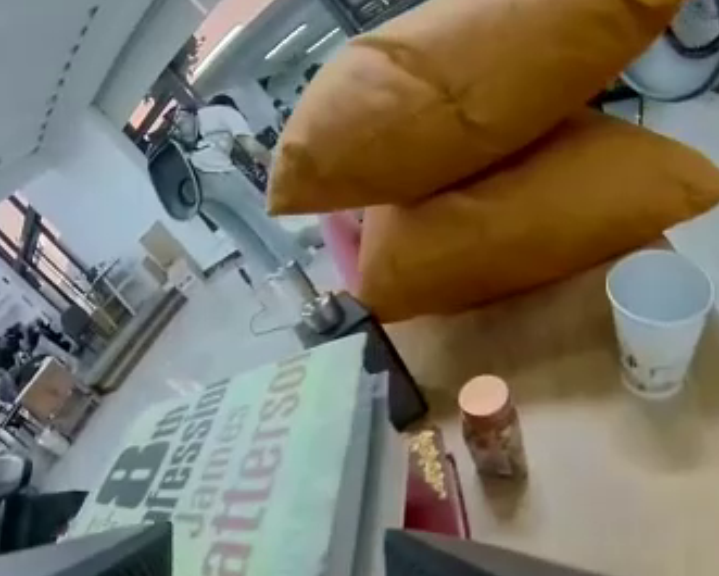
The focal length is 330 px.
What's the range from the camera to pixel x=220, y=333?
220.5 centimeters
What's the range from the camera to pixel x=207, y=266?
408.1 centimeters
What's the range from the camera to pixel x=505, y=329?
35.2 centimeters
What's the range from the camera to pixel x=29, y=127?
260.1 centimeters
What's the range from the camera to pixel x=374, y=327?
26.0 centimeters
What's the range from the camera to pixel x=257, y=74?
319.9 centimeters
